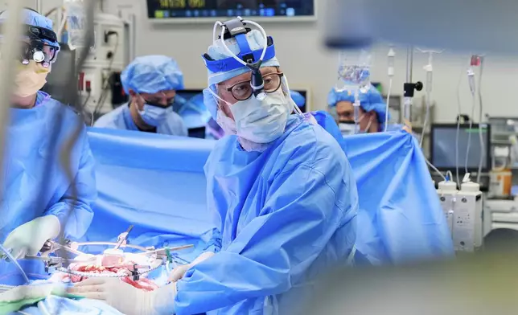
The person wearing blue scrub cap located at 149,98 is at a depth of 457.9cm.
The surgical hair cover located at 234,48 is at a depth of 261.2cm.
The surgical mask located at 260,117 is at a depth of 262.4cm.
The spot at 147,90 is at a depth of 454.6cm.
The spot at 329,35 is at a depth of 166.6cm.
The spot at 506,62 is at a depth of 163.2cm.
